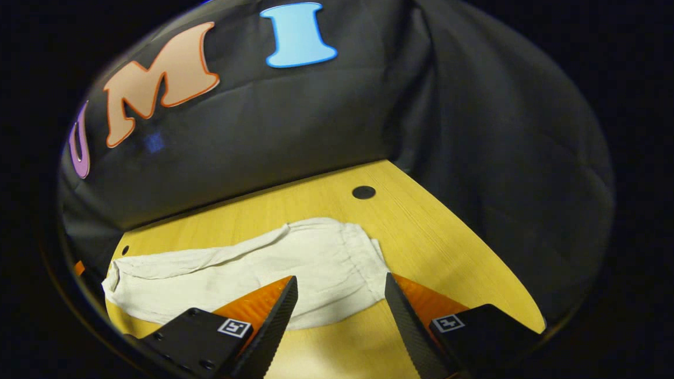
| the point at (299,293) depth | 8.5 in |
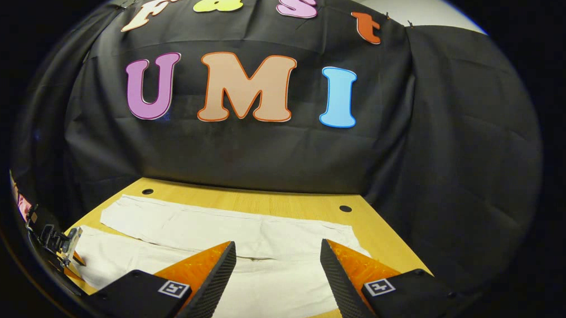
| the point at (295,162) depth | 27.7 in |
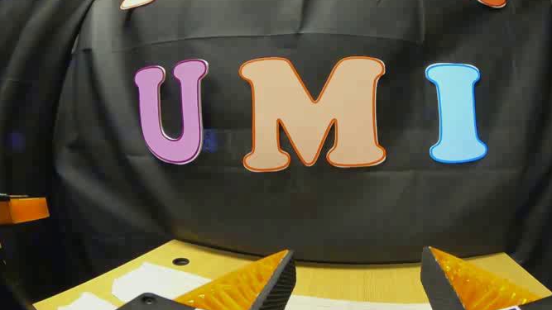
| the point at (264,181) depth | 26.2 in |
